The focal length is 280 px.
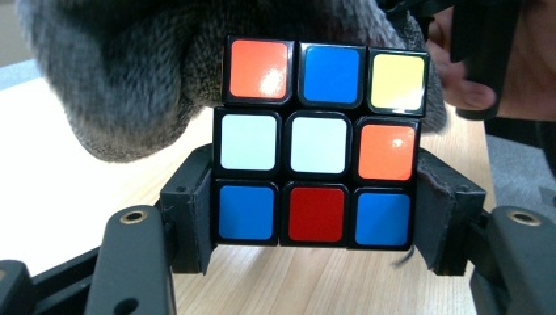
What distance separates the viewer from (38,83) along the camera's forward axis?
404mm

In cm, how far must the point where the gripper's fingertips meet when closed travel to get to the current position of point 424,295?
13.8

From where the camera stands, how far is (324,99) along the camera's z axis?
0.279 feet

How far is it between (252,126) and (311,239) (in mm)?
39

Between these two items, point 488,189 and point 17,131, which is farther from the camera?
point 17,131

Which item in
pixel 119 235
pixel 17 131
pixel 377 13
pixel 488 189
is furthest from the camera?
pixel 17 131

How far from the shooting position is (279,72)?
3.27 inches

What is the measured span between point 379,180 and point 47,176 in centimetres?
29.4

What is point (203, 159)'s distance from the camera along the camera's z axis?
94 mm

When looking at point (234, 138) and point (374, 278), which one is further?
point (374, 278)

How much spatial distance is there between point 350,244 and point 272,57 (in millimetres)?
62

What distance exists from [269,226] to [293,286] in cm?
11.7

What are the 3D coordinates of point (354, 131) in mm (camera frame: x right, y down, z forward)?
(24, -8, 86)

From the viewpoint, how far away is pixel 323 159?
8.7 centimetres

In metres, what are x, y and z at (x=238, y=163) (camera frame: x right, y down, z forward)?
(-0.012, 0.002, 0.087)

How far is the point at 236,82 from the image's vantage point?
8.3 centimetres

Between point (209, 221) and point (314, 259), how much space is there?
5.31 inches

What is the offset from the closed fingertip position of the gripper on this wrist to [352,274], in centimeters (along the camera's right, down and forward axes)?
(4.1, 7.4, 8.0)

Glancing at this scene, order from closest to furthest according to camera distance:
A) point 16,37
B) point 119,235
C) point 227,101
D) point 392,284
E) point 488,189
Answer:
point 119,235, point 227,101, point 392,284, point 488,189, point 16,37

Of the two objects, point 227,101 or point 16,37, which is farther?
point 16,37

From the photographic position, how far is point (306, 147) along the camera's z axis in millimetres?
86

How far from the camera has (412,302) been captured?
0.179 meters

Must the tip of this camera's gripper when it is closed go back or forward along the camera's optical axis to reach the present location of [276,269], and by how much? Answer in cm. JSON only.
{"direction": "forward", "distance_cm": 8.2}

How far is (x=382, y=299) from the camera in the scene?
0.592 ft

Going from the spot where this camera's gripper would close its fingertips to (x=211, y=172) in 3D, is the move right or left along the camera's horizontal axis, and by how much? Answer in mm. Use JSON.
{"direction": "left", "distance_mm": 31}

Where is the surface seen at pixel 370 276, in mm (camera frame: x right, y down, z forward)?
(64, 81, 193)

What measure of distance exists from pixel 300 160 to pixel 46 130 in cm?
34.9
